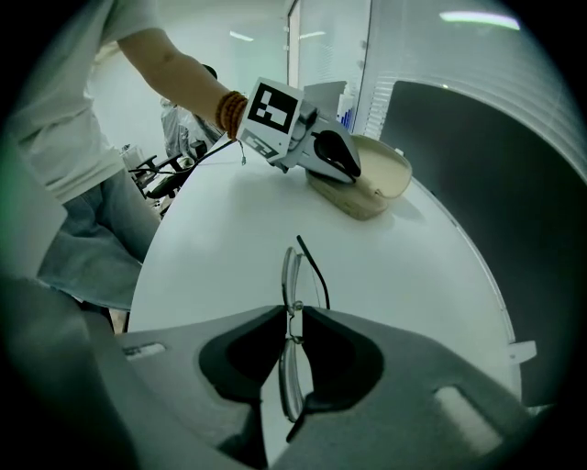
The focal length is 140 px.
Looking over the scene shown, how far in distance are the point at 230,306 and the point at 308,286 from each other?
0.085 meters

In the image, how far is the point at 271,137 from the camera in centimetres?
14.0

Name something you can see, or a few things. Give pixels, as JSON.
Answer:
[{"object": "forearm", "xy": [182, 73]}]

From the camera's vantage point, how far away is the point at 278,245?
0.174m

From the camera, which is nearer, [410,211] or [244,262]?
[244,262]

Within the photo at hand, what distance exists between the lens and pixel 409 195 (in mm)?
259

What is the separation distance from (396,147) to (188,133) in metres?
1.318

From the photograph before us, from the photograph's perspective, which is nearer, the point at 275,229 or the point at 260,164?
the point at 275,229

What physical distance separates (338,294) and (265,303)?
78 mm

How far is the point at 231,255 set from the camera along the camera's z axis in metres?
0.162

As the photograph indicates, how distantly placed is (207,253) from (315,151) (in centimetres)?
21.1

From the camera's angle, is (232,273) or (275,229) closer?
(232,273)

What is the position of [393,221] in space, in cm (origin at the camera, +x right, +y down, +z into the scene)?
(16.9, -2.1, 20.8)

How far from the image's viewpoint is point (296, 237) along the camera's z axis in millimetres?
182

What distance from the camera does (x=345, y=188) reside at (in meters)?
0.222

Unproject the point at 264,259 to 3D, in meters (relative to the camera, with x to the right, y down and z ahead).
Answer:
(-0.036, 0.030, 0.162)

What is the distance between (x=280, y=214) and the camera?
207 millimetres

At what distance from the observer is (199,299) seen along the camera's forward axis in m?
0.127
